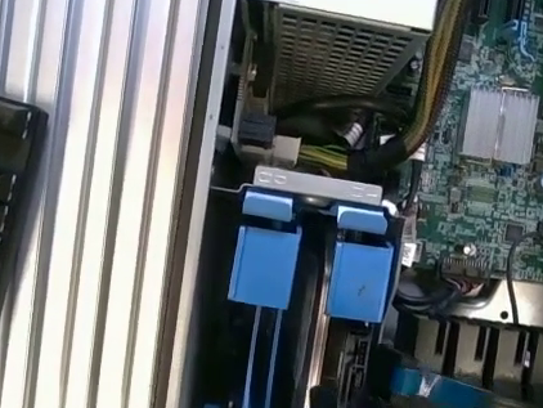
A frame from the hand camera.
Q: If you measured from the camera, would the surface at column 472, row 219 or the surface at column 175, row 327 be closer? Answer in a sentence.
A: The nearer to the camera, of the surface at column 472, row 219 and the surface at column 175, row 327, is the surface at column 175, row 327.
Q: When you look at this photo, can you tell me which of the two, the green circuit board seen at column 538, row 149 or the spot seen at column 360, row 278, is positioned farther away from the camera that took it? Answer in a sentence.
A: Between the green circuit board seen at column 538, row 149 and the spot seen at column 360, row 278, the more distant from the lens is the green circuit board.
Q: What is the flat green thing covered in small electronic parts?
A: It is a circuit board.
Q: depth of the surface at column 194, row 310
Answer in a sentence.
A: The surface at column 194, row 310 sits 16.5 centimetres from the camera.
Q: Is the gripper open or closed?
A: The photo doesn't clearly show the gripper's fingers, so I can't tell whether it is open or closed.
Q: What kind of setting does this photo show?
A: It shows the inside of an opened computer, next to a ridged silvery surface.
